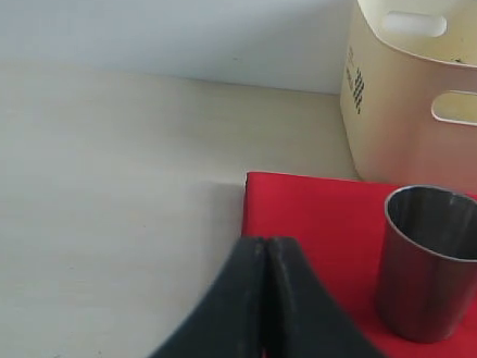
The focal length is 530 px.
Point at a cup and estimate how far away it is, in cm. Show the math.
Position in the image: (438, 262)
Opposite edges: (435, 341), (450, 192)
Span in the image = √((450 − 435)² + (341 − 192)²) = 150 px
Actual span ≈ 9.6 cm
Distance = focal length × actual span ÷ span in the image = 530 × 9.6 ÷ 150 = 33.9 cm
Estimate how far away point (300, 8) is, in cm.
64.6
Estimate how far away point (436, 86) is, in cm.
44.3
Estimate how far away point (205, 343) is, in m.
0.075
